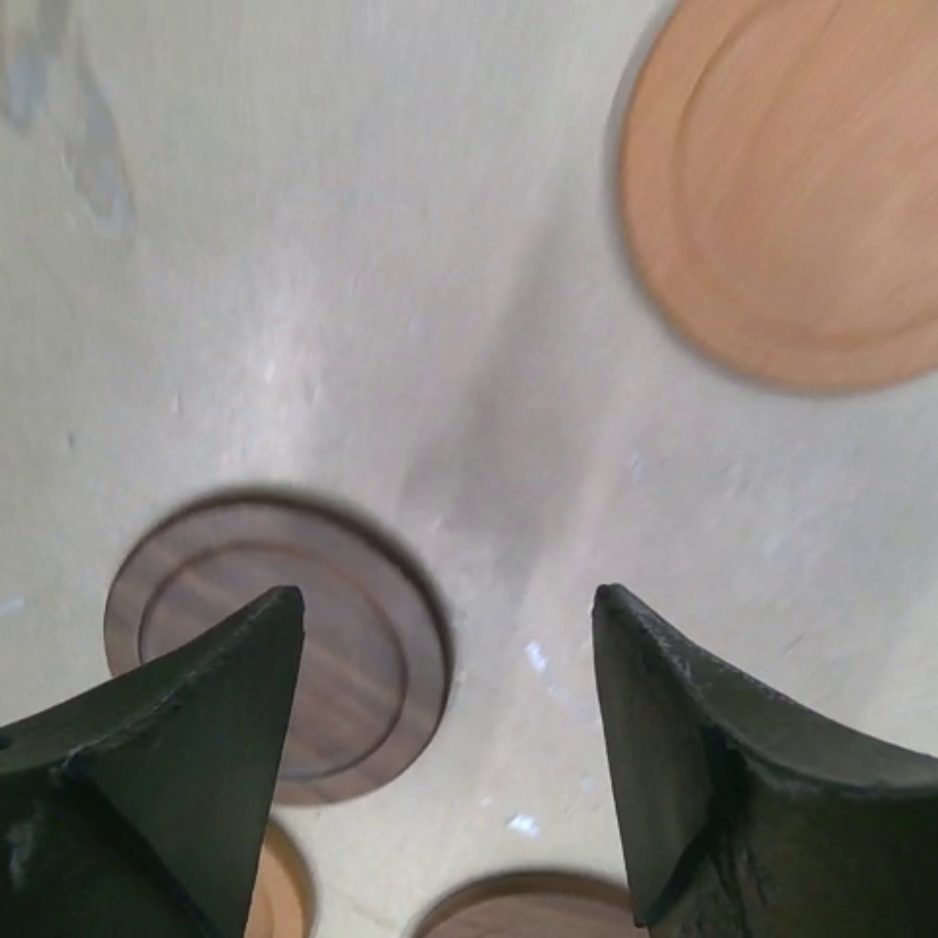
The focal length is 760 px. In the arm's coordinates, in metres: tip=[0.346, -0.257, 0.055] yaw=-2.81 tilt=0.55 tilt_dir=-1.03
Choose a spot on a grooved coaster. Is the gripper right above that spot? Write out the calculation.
Grooved coaster: at (858, 176)
Where the gripper would land: (472, 535)
Error right in the picture ≈ 0.079 m
Error up in the picture ≈ 0.081 m
Picture right, in the arm's axes = (cos(yaw), sin(yaw)) = (cos(-2.81), sin(-2.81)) = (-0.946, -0.326)
Picture up, in the arm's axes = (-sin(yaw), cos(yaw)) = (0.326, -0.946)
Move = error right · picture right + error up · picture up = 0.079 · (-0.946, -0.326) + 0.081 · (0.326, -0.946) = (-0.048, -0.102) m
New position = tip + move = (0.346, -0.257) + (-0.048, -0.102) = (0.298, -0.359) m
Distance to move = √((-0.048)² + (-0.102)²) = 0.113 m
Lined up (within 0.02 m)? 0.113 ≥ 0.02, so no
